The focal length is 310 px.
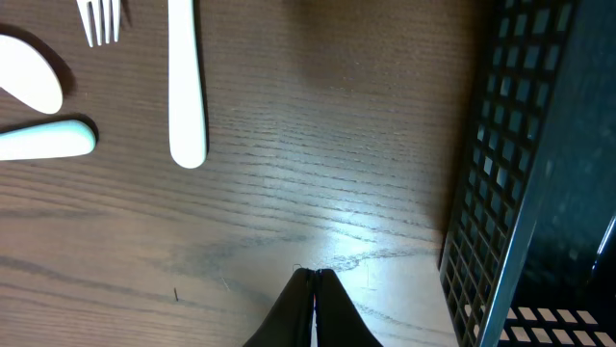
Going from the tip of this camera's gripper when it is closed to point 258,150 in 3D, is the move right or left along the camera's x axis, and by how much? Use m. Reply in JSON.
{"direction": "left", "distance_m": 0.031}

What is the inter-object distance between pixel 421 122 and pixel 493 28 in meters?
0.058

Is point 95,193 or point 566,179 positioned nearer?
point 566,179

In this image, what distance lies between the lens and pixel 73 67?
0.595ft

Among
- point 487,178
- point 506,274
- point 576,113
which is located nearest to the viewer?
point 506,274

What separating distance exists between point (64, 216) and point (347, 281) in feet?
0.687

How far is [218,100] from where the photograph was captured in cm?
18.4

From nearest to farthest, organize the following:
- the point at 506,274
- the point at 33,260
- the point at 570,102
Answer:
the point at 570,102 → the point at 506,274 → the point at 33,260

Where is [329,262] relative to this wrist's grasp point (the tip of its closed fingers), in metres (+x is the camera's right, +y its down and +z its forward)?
(0.015, 0.029, 0.127)

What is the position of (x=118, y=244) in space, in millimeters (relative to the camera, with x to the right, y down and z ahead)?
(-141, 51, 227)

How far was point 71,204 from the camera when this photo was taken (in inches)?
8.54

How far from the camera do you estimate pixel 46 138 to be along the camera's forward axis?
19.1 centimetres

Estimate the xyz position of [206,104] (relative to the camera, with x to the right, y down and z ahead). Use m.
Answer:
(-0.062, -0.041, 0.185)

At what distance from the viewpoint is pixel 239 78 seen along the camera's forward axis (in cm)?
17.9

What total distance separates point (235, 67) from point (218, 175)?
6.8cm

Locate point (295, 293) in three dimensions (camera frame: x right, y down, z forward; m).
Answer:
(-0.004, 0.028, 0.075)

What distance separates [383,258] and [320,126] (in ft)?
0.339

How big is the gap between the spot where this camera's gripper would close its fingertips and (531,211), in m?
0.082

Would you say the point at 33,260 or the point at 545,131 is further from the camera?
the point at 33,260

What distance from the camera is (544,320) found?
0.191 meters

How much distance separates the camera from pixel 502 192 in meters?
0.126

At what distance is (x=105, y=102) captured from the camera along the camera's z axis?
18.8cm

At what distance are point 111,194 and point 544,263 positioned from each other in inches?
11.66

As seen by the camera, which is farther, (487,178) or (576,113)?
(576,113)

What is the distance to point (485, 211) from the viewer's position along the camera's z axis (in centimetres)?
14.3

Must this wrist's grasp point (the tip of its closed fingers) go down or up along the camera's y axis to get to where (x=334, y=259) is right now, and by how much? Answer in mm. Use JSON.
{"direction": "down", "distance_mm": 27}

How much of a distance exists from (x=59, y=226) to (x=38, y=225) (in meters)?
0.016
